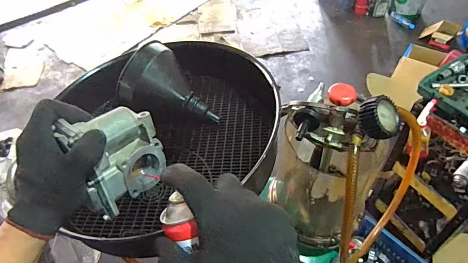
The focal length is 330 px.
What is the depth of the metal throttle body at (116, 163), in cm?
42.3
